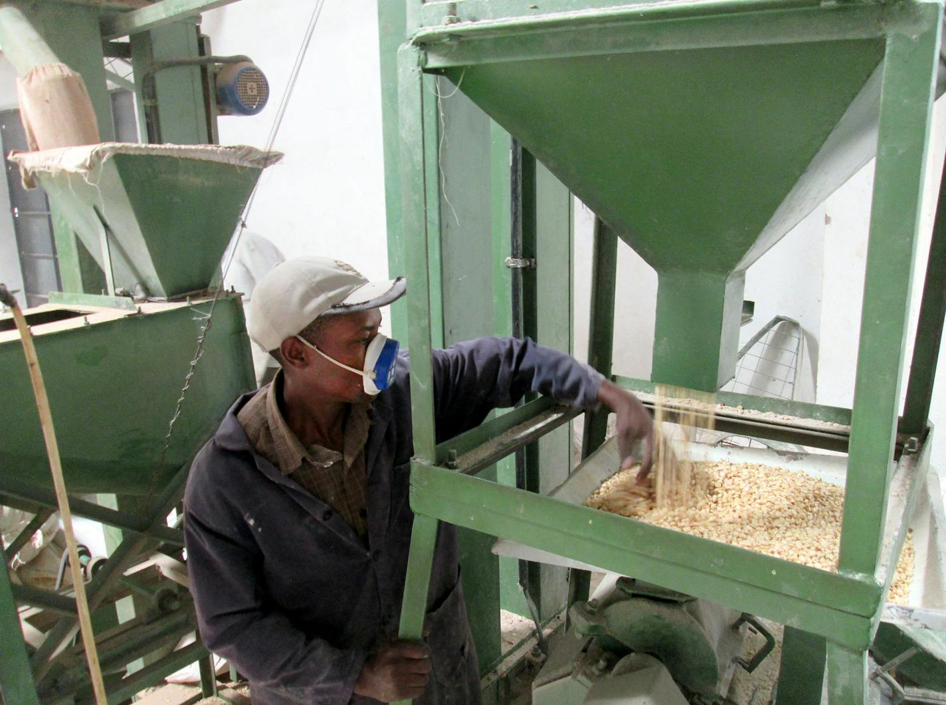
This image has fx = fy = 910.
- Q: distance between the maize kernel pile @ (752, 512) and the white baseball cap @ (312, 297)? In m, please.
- 0.85 m.
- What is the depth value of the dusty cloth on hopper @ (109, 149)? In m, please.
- 2.08 m.
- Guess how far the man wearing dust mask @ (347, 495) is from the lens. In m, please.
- 1.71 m.
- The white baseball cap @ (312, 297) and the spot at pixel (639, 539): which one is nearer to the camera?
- The spot at pixel (639, 539).
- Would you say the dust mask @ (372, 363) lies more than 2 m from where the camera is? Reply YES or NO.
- NO.
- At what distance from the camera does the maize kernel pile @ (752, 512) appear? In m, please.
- 1.55 m.
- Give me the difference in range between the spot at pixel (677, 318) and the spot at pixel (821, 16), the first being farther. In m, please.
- 0.60 m.
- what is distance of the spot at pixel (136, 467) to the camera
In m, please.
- 2.33 m.
